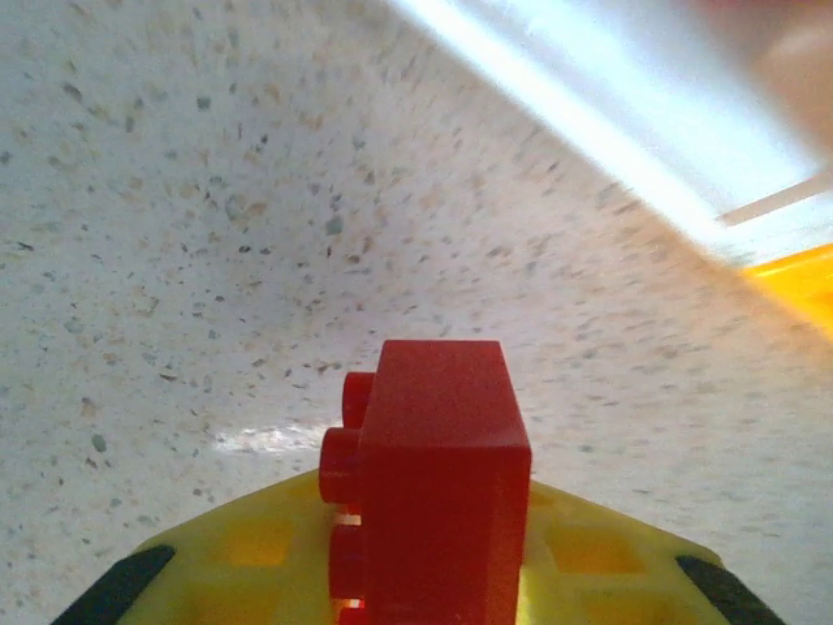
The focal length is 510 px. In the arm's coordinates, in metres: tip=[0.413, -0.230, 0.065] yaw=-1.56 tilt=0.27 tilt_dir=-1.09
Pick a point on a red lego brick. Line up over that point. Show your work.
Red lego brick: pixel (430, 456)
Where the gripper would land: (423, 498)
Offset right in the image: about -0.004 m
Offset up in the image: about 0.024 m
Image right, in the arm's axes = (cos(yaw), sin(yaw)) = (cos(-1.56), sin(-1.56)) = (0.011, -1.000)
Image up, in the arm's axes = (-sin(yaw), cos(yaw)) = (1.000, 0.011)
Move = offset right * image right + offset up * image up = -0.004 * (0.011, -1.000) + 0.024 * (1.000, 0.011) = (0.024, 0.004) m
New position = tip + move = (0.413, -0.230) + (0.024, 0.004) = (0.437, -0.226) m
Distance to move = sqrt(0.024^2 + 0.004^2) = 0.024 m
Already lined up (within 0.02 m)? 0.024 >= 0.02, so no
